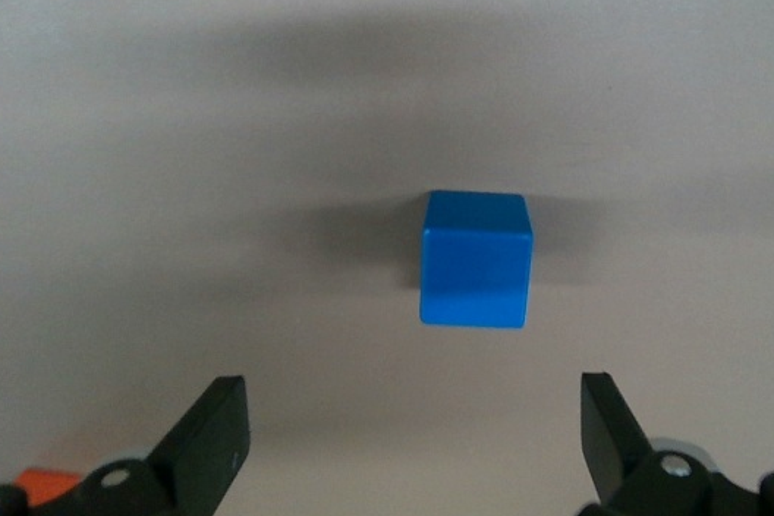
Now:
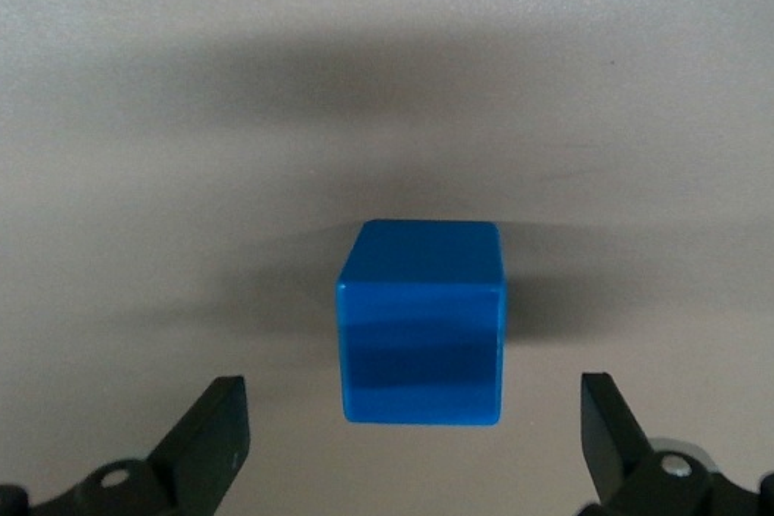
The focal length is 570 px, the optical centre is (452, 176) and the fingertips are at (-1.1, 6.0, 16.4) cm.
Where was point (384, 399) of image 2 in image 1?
[447, 308]
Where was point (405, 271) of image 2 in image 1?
[466, 223]
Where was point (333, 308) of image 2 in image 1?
[418, 245]
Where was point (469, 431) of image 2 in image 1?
[502, 332]
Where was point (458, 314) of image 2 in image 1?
[500, 252]
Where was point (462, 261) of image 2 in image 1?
[502, 216]
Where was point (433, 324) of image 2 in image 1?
[484, 258]
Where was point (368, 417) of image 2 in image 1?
[435, 320]
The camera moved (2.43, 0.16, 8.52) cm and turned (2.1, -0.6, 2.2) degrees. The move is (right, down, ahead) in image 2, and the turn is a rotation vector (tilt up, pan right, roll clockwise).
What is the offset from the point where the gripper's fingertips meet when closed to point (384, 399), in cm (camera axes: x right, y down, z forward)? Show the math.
Same point in image 1: (447, 308)
Lens distortion: small
Corrected for the turn = (447, 308) rotated by (-2.1, 0.6, -2.2) degrees = (458, 330)
Parallax in x = 458 − 384 = 74 px
Pixels from centre = 458 − 452 = 6 px
Depth = (focal length × move right − pixels from centre × move ahead) ÷ parallax = (570 × 2.43 − 6 × 8.52) ÷ 74 = (1385.1 − 51.12) ÷ 74 = 1333.98 ÷ 74 = 18.0 cm
Right of the camera = (x − centre x) × depth ÷ focal length = (384 − 452) × 18.0 ÷ 570 = -2.1 cm
Down from the camera = (y − centre y) × depth ÷ focal length = (399 − 176) × 18.0 ÷ 570 = 7.0 cm
Offset = (right, down, depth) − fingertips = (-2.1, 7.0, 18.0) − (-1.1, 6.0, 16.4) = (-1.0, 1.0, 1.6) cm
Would the fingertips close on that exact spot? no
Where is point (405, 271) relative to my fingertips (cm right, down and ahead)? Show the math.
Same point in image 1: (466, 223)
Lens distortion: small
Corrected for the turn = (466, 223) rotated by (-2.1, 0.6, -2.2) degrees = (474, 243)
Parallax in x = 474 − 405 = 69 px
Pixels from centre = 474 − 452 = 22 px
Depth = (focal length × move right − pixels from centre × move ahead) ÷ parallax = (570 × 2.43 − 22 × 8.52) ÷ 69 = (1385.1 − 187.44) ÷ 69 = 1197.66 ÷ 69 = 17.4 cm
Right of the camera = (x − centre x) × depth ÷ focal length = (405 − 452) × 17.4 ÷ 570 = -1.4 cm
Down from the camera = (y − centre y) × depth ÷ focal length = (271 − 176) × 17.4 ÷ 570 = 2.9 cm
Offset = (right, down, depth) − fingertips = (-1.4, 2.9, 17.4) − (-1.1, 6.0, 16.4) = (-0.3, -3.1, 1.0) cm
Would the fingertips close on that exact spot? no
